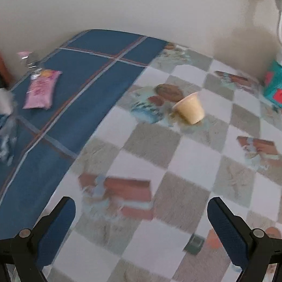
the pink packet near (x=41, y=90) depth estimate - 24.5 cm.
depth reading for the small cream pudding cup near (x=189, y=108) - 22.6 cm.
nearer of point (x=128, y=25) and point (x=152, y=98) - Point (x=152, y=98).
